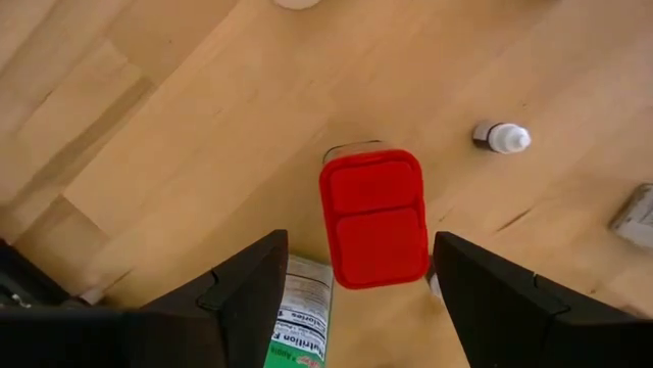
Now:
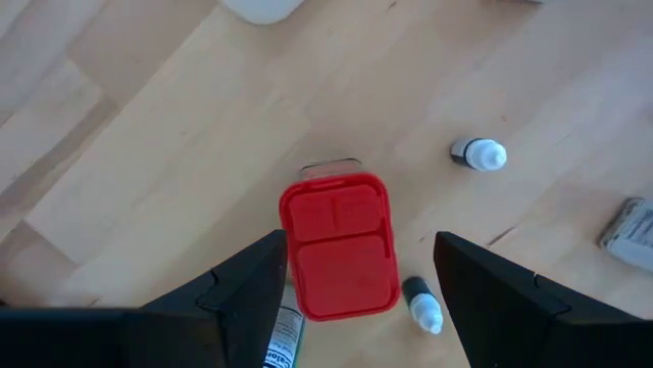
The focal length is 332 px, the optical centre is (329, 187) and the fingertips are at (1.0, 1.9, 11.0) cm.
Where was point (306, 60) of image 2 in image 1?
[335, 45]
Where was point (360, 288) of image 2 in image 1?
[394, 258]
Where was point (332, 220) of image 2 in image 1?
[370, 193]
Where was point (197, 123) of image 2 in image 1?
[229, 104]
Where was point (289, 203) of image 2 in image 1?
[330, 177]
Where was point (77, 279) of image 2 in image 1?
[110, 252]
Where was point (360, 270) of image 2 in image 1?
[394, 241]
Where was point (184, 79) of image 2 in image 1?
[218, 60]
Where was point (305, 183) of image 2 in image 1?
[346, 158]
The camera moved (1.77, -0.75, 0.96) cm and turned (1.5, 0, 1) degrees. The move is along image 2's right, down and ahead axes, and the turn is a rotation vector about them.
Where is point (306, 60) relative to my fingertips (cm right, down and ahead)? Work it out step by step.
In image 1: (335, 45)
Lens distortion: small
Corrected for the turn = (335, 45) rotated by (-1.5, 0, -1) degrees = (333, 55)
Parallax in x = 333 - 306 = 27 px
Pixels from centre = 333 - 329 = 4 px
Depth = (focal length · move right - pixels from centre · move ahead) / parallax = (332 · 1.77 - 4 · 0.96) / 27 = (587.64 - 3.84) / 27 = 583.8 / 27 = 21.6 cm
Right of the camera = (x - centre x) · depth / focal length = (306 - 329) · 21.6 / 332 = -1.5 cm
Down from the camera = (y - centre y) · depth / focal length = (60 - 187) · 21.6 / 332 = -8.3 cm
Offset = (right, down, depth) - fingertips = (-1.5, -8.3, 21.6) - (1.0, 1.9, 11.0) = (-2.5, -10.2, 10.6) cm
Between the fingers? no
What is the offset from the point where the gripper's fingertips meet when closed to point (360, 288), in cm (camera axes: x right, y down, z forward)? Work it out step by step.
In image 1: (394, 258)
Lens distortion: small
Corrected for the turn = (394, 258) rotated by (-1.5, 0, -1) degrees = (396, 266)
Parallax in x = 396 - 360 = 36 px
Pixels from centre = 396 - 329 = 67 px
Depth = (focal length · move right - pixels from centre · move ahead) / parallax = (332 · 1.77 - 67 · 0.96) / 36 = (587.64 - 64.32) / 36 = 523.32 / 36 = 14.5 cm
Right of the camera = (x - centre x) · depth / focal length = (360 - 329) · 14.5 / 332 = 1.4 cm
Down from the camera = (y - centre y) · depth / focal length = (288 - 187) · 14.5 / 332 = 4.4 cm
Offset = (right, down, depth) - fingertips = (1.4, 4.4, 14.5) - (1.0, 1.9, 11.0) = (0.4, 2.5, 3.5) cm
Between the fingers? no
